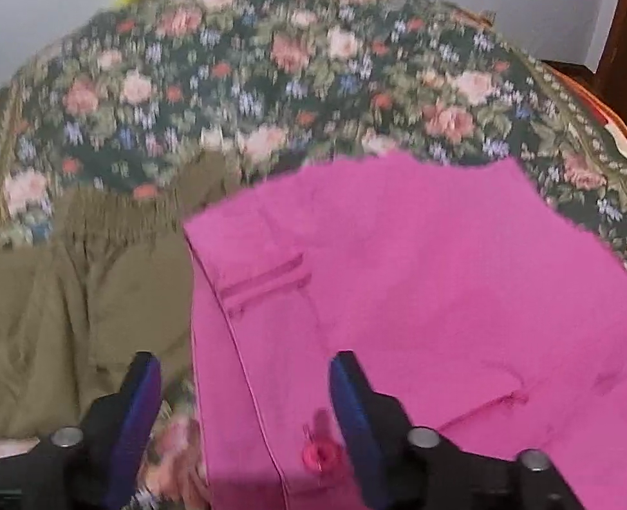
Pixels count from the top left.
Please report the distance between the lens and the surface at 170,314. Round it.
27 cm.
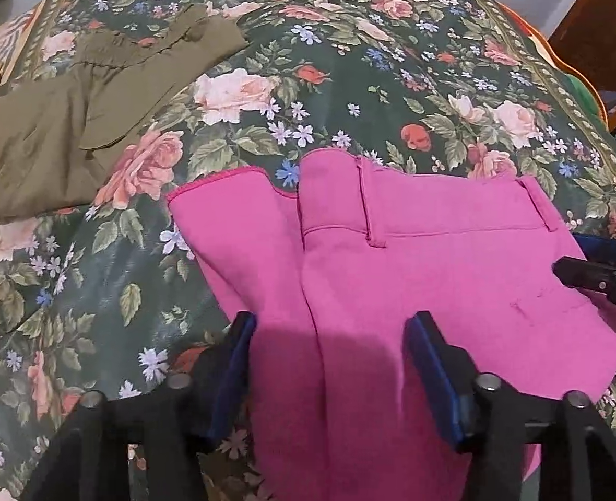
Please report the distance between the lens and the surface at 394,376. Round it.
10 cm.
